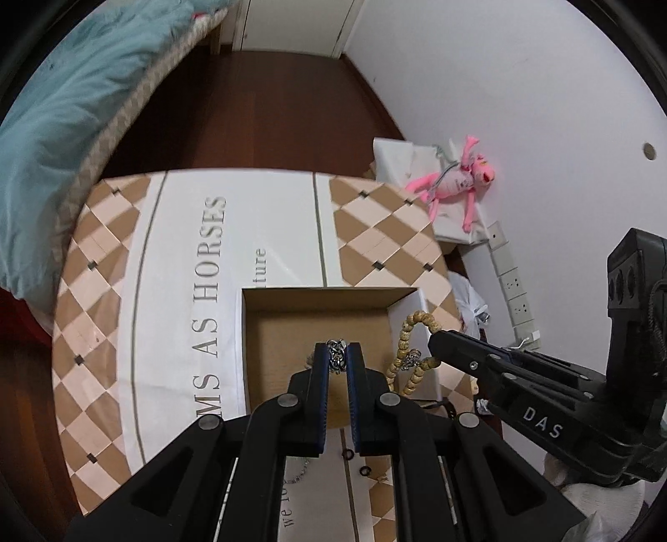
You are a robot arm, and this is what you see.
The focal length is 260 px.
Going by depth from the camera, is the point at x=366, y=191 the nearer one relative to the point at x=352, y=140?

Yes.

What depth does the camera see the point at x=214, y=256 at? Give it in metres. Number only.

0.272

Measure how far the point at x=492, y=284 and the point at x=267, y=69 are from each other. Give it in metres. Number only.

1.846

Which is at a greater distance from the camera, the point at x=392, y=303 or the point at x=267, y=69?

point at x=267, y=69

Looking at this photo, what's the depth of the point at x=492, y=284? Give it in metres. Number only.

0.770

Depth estimate for the point at x=532, y=311, please. Give it in metres. Number only.

0.616

If you measured straight from the point at x=392, y=303 to the point at x=366, y=191 with a ruler, what would you get? Give it in metres. Number only.

0.188

